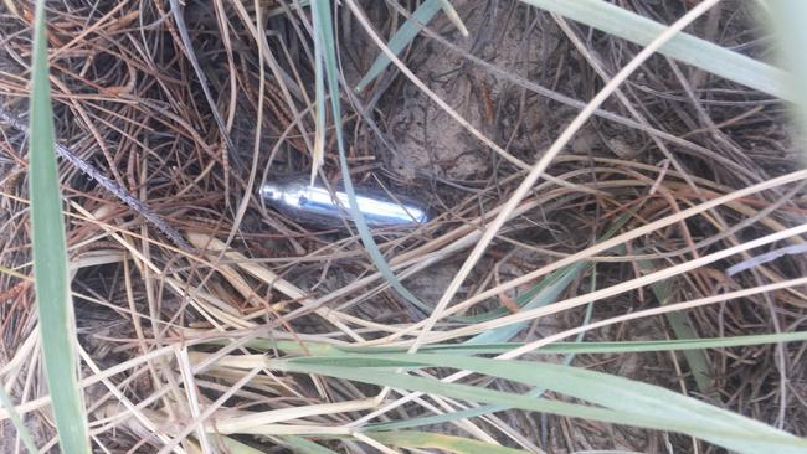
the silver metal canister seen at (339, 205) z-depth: 0.344 m
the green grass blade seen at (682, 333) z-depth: 0.339 m
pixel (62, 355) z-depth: 0.234 m
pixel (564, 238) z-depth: 0.347 m
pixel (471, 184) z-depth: 0.356 m
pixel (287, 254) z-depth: 0.356 m
